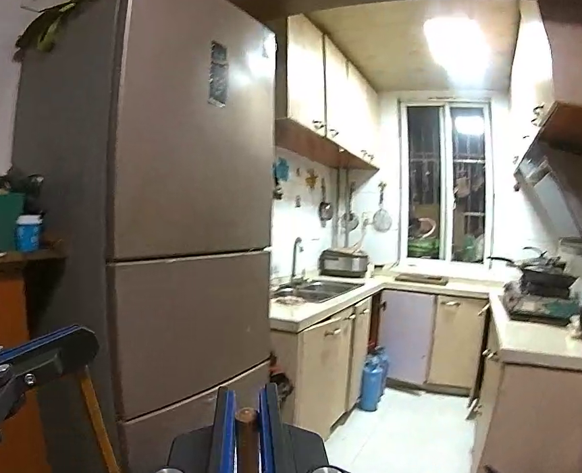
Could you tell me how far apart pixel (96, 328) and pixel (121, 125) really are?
0.43 m
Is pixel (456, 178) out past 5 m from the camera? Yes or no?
no
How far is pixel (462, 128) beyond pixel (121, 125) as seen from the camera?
2.42 m
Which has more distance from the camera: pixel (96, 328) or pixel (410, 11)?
pixel (410, 11)
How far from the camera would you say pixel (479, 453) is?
1.41 m
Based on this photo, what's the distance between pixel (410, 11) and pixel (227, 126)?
1.52 m
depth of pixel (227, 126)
1.03 m
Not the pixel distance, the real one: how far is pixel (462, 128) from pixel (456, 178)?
0.42 m
